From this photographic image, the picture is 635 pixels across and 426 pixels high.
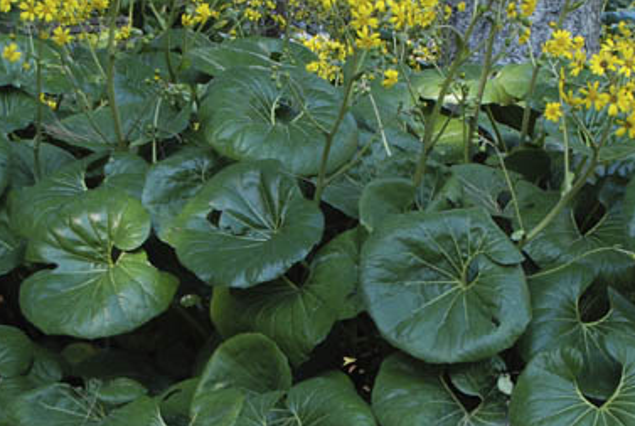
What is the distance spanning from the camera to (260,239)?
2.23 meters

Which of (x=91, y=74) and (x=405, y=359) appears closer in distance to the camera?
(x=405, y=359)

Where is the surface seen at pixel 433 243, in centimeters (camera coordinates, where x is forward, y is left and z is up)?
(209, -24, -6)

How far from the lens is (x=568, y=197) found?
2159mm

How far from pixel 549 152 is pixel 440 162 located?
0.29 metres

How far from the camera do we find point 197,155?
258 centimetres

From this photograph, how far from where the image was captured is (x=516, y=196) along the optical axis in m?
2.37

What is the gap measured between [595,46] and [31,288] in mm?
2121

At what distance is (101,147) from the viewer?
9.09 feet

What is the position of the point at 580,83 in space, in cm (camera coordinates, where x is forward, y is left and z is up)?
(239, -63, 31)

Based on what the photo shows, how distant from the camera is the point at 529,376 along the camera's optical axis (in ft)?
6.44

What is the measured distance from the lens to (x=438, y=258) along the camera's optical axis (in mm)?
2089

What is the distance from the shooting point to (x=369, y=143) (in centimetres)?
260

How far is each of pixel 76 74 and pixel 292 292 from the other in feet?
3.52

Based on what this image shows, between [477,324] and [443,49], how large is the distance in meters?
2.00

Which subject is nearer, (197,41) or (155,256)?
(155,256)

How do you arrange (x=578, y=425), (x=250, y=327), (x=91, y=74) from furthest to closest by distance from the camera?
1. (x=91, y=74)
2. (x=250, y=327)
3. (x=578, y=425)

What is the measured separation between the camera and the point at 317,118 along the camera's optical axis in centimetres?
262

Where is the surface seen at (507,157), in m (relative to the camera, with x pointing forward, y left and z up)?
(2.56, -0.49, 0.14)

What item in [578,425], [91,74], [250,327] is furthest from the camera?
[91,74]

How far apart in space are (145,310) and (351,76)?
2.28ft

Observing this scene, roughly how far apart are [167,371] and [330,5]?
100 cm

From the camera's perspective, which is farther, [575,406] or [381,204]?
[381,204]
